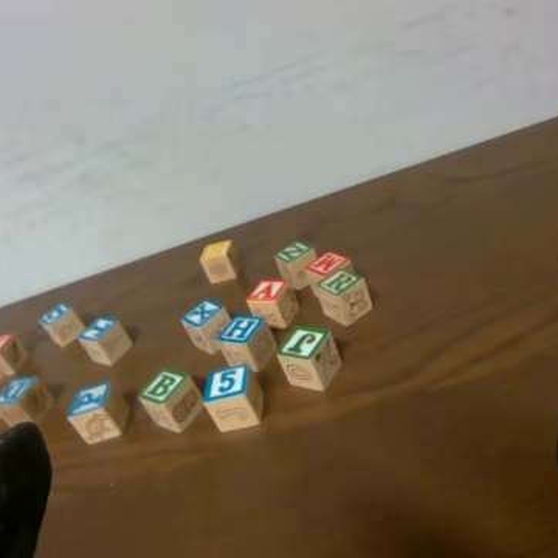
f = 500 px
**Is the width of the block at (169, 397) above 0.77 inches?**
yes

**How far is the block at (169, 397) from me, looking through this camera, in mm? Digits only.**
344

